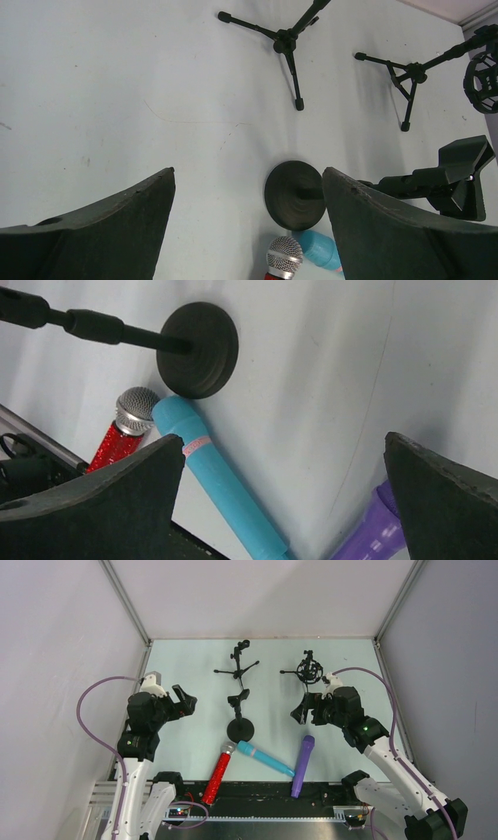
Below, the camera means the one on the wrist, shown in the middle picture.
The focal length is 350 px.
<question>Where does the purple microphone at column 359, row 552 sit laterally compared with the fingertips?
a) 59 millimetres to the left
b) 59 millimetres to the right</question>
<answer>b</answer>
